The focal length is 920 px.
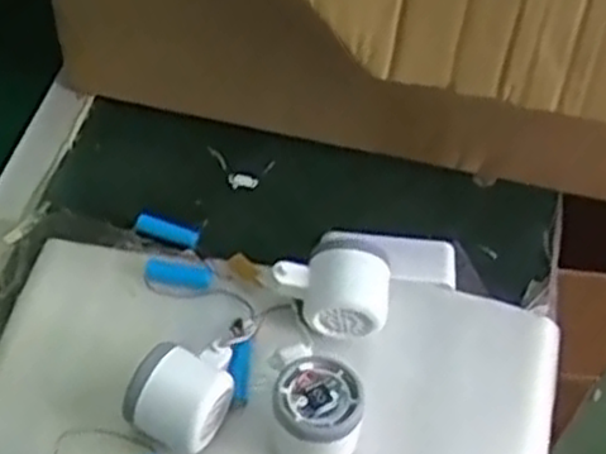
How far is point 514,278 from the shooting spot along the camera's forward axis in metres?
0.705

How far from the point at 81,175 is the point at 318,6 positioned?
0.878ft

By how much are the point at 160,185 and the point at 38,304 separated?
0.472 ft

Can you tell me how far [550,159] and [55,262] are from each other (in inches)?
15.00

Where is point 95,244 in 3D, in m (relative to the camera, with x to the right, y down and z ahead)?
(-0.157, 0.013, 0.694)

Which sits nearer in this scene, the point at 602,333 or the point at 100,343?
the point at 100,343

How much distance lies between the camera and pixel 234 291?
667 mm

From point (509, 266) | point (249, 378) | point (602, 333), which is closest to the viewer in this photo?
point (249, 378)

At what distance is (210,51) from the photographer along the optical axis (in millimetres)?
689

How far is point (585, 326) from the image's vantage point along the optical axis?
3.253 feet

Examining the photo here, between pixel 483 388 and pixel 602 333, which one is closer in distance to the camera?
pixel 483 388

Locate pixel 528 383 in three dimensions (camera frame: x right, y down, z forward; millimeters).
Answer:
(153, 107, 634)

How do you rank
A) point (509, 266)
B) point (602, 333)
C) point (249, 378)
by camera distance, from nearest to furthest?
1. point (249, 378)
2. point (509, 266)
3. point (602, 333)

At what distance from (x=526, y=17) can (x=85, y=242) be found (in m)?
0.363

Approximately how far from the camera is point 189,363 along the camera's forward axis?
23.32 inches

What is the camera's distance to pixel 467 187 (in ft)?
2.418

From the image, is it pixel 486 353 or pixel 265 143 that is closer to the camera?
pixel 486 353

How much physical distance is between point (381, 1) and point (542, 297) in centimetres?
25.3

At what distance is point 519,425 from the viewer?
61.7 centimetres

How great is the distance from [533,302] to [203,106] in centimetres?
31.1

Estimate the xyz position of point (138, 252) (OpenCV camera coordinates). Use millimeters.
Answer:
(-124, 19, 694)

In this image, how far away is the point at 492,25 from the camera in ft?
1.860

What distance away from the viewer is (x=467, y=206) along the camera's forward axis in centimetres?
71.8
